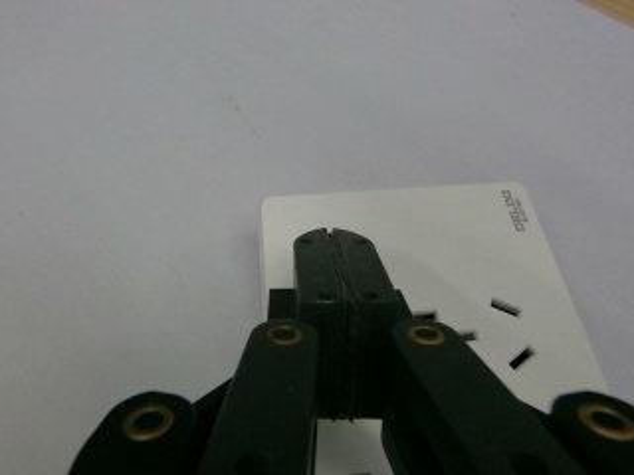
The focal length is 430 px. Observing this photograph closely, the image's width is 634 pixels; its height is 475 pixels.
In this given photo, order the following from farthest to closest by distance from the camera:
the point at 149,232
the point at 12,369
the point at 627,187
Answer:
the point at 627,187 > the point at 149,232 > the point at 12,369

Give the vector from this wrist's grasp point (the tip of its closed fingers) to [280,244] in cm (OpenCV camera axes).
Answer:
(-1.3, -0.4, 1.2)

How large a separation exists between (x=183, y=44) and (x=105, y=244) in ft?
0.353

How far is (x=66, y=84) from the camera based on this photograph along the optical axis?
183 millimetres

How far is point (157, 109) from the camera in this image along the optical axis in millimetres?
178

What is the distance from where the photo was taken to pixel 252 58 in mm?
197

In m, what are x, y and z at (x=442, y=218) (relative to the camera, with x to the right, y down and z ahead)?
(0.038, -0.006, 0.132)

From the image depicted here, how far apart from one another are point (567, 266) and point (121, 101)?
18.6cm

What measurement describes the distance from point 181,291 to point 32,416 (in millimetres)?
55

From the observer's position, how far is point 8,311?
0.437ft

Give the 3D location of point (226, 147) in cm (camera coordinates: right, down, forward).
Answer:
(-3.6, -3.6, 17.1)

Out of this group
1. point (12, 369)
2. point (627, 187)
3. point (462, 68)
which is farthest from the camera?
point (462, 68)

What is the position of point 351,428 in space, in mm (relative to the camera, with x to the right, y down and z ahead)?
(8, 45, 101)

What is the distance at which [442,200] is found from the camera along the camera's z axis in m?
0.135

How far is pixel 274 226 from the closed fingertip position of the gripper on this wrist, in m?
0.023

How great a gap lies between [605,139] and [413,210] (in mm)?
110

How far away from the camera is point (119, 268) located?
0.143m

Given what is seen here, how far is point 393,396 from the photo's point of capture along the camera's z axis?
75 millimetres

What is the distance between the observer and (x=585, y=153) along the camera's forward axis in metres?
0.181

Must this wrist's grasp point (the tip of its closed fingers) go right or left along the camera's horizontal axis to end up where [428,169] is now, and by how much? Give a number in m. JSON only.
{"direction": "right", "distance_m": 0.041}

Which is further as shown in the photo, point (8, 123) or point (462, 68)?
point (462, 68)

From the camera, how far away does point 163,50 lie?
0.644ft

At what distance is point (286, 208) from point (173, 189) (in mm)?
54

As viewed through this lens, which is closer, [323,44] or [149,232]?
[149,232]

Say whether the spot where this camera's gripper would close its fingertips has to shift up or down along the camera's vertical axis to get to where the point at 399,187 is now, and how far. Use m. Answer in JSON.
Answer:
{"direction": "up", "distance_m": 0.026}

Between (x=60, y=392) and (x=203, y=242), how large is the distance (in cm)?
6.3

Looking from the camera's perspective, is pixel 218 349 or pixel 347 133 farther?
pixel 347 133
